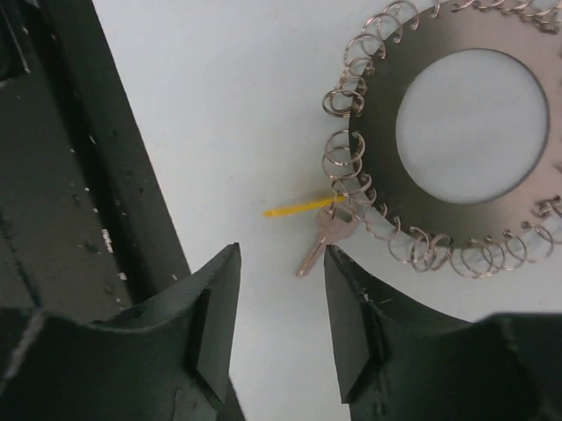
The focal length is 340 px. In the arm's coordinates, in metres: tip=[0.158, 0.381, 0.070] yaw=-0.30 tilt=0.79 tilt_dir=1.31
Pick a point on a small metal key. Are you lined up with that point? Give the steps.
Small metal key: at (335, 228)
Where the gripper would land if lowered vertically: (287, 230)
Error right in the image ≈ 0.029 m
Error up in the image ≈ 0.002 m
Image right, in the arm's axes = (cos(yaw), sin(yaw)) = (cos(-0.30), sin(-0.30)) = (0.955, -0.296)
Image up, in the arm's axes = (-sin(yaw), cos(yaw)) = (0.296, 0.955)
Move = error right × image right + error up × image up = 0.029 × (0.955, -0.296) + 0.002 × (0.296, 0.955) = (0.028, -0.007) m
New position = tip + move = (0.158, 0.381) + (0.028, -0.007) = (0.186, 0.374) m
Length of the move = √(0.028² + (-0.007)²) = 0.029 m
Lined up (within 0.02 m)? 0.029 ≥ 0.02, so no
